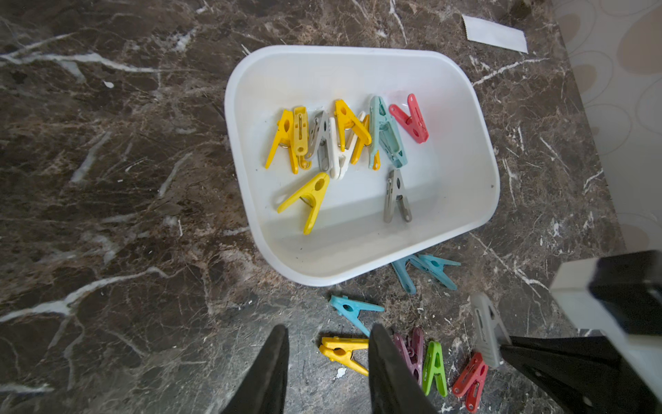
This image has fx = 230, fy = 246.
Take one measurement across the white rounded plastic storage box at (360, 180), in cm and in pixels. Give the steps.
Actual span ≈ 17.1 cm
Opposite edges: (357, 275), (366, 48)
Span in pixels = √((366 - 357)² + (275 - 48)²) = 227 px
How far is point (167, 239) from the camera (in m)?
0.180
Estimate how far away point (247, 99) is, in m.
0.179
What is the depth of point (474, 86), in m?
0.345
